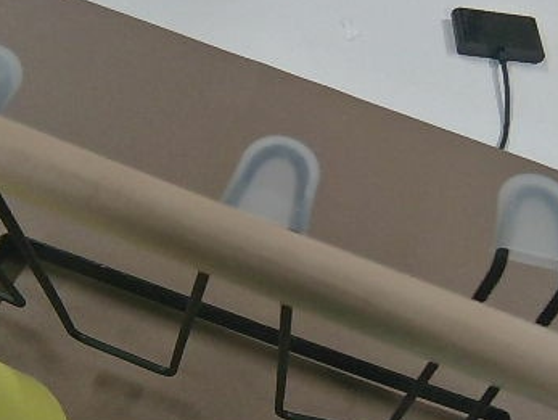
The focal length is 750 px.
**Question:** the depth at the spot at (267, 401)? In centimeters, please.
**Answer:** 30.9

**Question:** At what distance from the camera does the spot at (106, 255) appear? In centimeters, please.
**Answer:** 34.1

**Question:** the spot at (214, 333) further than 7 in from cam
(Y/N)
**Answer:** Y

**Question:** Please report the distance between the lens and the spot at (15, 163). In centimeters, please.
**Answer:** 14.5

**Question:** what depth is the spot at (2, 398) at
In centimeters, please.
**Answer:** 17.9

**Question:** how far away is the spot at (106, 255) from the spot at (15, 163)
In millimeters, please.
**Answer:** 200

